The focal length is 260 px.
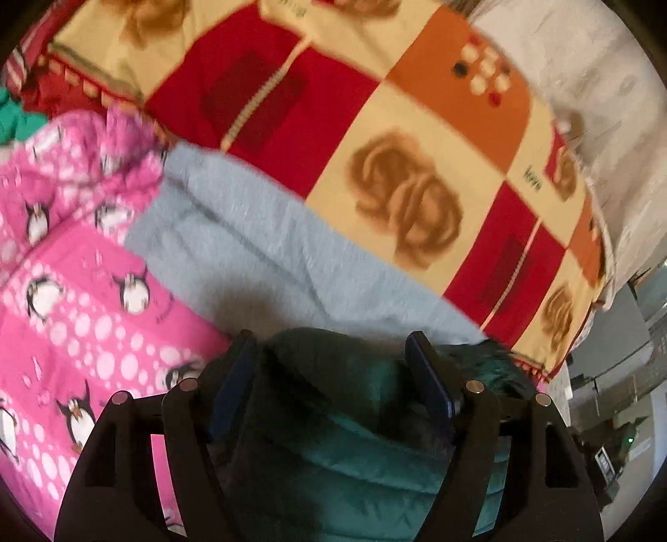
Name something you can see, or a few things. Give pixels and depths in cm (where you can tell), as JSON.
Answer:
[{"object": "grey fleece garment", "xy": [258, 250], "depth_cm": 28.4}, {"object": "dark green quilted jacket", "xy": [358, 450]}, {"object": "pink penguin-print blanket", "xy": [83, 312]}]

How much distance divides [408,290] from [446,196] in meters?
0.16

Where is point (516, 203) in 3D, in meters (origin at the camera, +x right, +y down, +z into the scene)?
(0.339, -0.128, 0.368)

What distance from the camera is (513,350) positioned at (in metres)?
0.47

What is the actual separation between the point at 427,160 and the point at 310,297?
26.3 centimetres

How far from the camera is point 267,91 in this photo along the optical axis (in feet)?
0.92

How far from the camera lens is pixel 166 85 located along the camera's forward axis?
0.20 meters

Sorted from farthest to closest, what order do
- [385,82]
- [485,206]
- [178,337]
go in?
[485,206], [385,82], [178,337]

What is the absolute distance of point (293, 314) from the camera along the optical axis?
284 millimetres

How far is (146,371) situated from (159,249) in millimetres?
120

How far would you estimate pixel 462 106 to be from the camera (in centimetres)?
30.8

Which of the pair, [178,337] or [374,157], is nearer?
[178,337]

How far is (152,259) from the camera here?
211 mm

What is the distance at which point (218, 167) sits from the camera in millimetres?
261

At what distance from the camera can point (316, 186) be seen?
33.7cm

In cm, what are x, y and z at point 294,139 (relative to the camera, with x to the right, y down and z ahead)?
(-4.9, -18.0, 31.1)

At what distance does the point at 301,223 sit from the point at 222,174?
112mm

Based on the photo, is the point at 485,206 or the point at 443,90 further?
the point at 485,206
